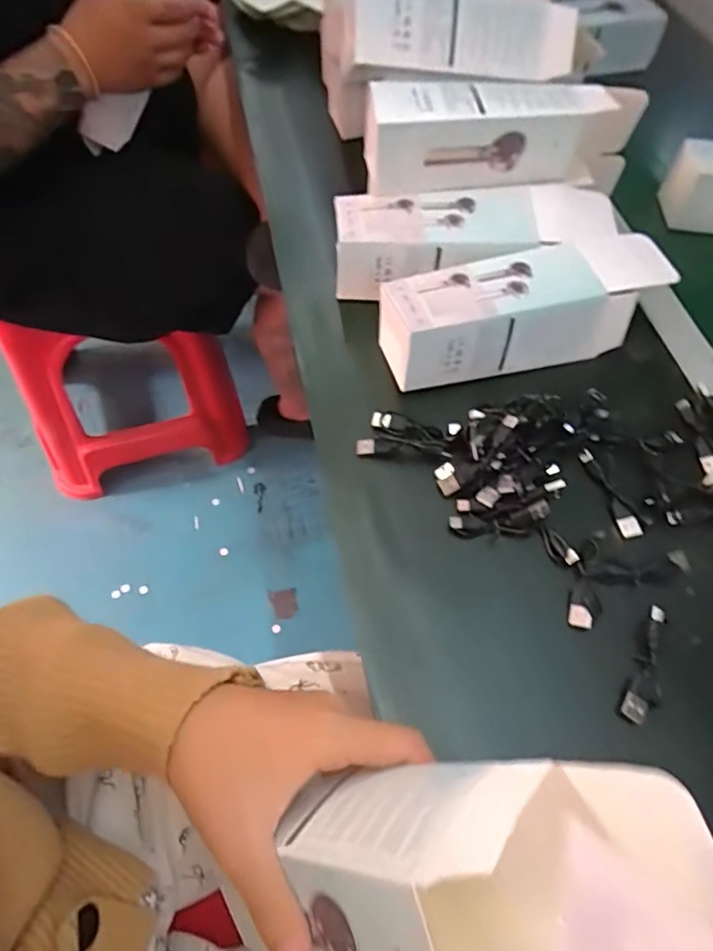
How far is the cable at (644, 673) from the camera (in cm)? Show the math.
Edges: (663, 610), (631, 724)
True span ≈ 7.1 cm
Apparent span = √((663 - 631)² + (724 - 610)²) = 118 px
Focal length ≈ 580 px
Depth = focal length × true span / apparent span = 580 × 7.1 / 118 = 34.9 cm
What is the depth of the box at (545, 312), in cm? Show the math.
Edges: (377, 338), (679, 280)
True span ≈ 24.0 cm
Apparent span = √((679 - 377)² + (338 - 280)²) = 308 px
Depth = focal length × true span / apparent span = 580 × 24.0 / 308 = 45.2 cm
